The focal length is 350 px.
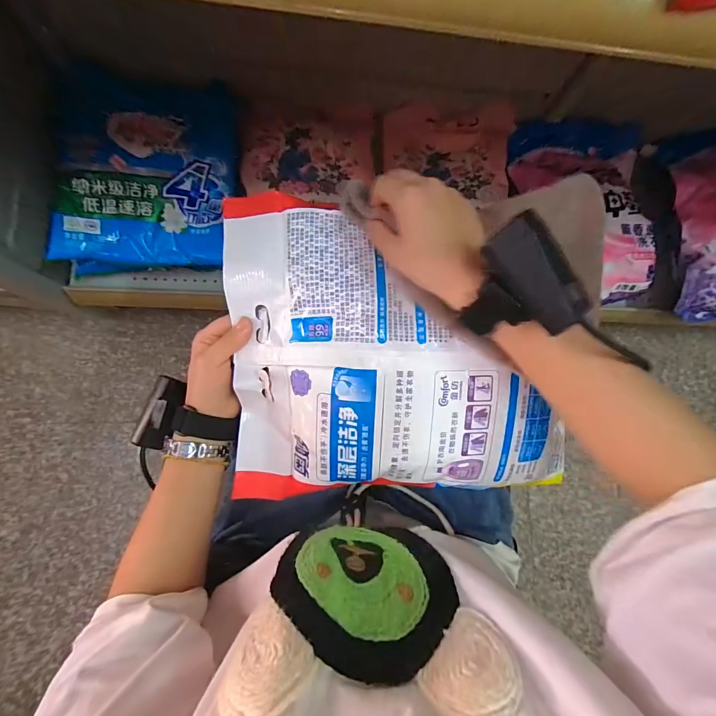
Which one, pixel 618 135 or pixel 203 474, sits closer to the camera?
pixel 203 474

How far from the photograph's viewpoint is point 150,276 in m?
0.607

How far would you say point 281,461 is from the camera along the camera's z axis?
33.8cm

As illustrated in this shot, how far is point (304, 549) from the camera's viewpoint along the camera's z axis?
267 mm

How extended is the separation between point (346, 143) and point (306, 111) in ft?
0.304

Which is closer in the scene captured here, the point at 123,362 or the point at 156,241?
the point at 156,241

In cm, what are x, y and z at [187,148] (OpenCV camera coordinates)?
(-27.4, -33.6, 56.3)

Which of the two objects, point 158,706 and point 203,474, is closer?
point 158,706

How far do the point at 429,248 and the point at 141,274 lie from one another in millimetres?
556

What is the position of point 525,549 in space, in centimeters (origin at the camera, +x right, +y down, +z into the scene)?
(37.8, 43.0, 79.1)

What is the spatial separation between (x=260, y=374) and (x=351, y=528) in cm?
15.7

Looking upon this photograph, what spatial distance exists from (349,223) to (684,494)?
0.306 meters

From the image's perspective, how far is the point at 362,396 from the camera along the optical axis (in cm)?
29.4

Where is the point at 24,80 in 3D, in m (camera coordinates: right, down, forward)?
(-0.456, -0.379, 0.478)

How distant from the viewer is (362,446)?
30.7 centimetres

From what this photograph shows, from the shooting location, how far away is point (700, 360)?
0.858 meters

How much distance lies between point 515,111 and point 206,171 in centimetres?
58.5

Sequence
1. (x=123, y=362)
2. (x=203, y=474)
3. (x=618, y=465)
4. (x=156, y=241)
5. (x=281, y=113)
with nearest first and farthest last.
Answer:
1. (x=618, y=465)
2. (x=203, y=474)
3. (x=156, y=241)
4. (x=281, y=113)
5. (x=123, y=362)

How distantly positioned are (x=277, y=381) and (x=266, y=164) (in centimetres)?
47.9

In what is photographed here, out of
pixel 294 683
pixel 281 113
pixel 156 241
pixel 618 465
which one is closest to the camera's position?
pixel 294 683

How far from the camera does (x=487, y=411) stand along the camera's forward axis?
305 millimetres

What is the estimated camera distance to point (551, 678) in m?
0.197

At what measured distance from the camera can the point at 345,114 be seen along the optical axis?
668 mm
